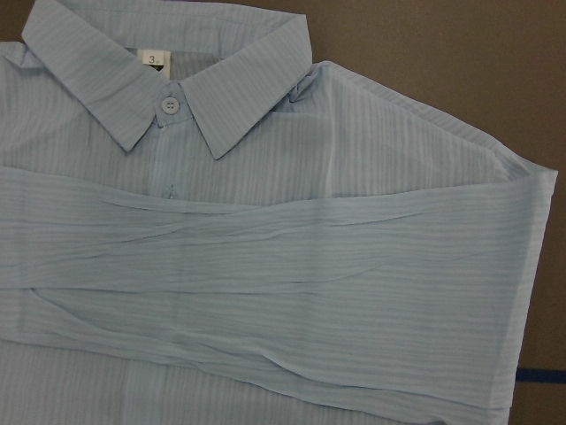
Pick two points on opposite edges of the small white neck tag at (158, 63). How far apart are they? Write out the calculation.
True size: about 2.0 cm
Edges: (143, 63), (170, 64)
Size in pixels = sqrt((170 - 143)^2 + (64 - 63)^2) = 27 px
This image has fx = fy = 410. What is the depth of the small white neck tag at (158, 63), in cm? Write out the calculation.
Depth = focal length * true size / size in pixels = 410 * 2.0 / 27 = 30.4 cm
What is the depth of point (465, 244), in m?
0.301
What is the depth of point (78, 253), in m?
0.297
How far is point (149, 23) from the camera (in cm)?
31.0
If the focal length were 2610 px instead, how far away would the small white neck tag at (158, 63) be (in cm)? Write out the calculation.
Depth = focal length * true size / size in pixels = 2610 * 2.0 / 27 = 193.3 cm
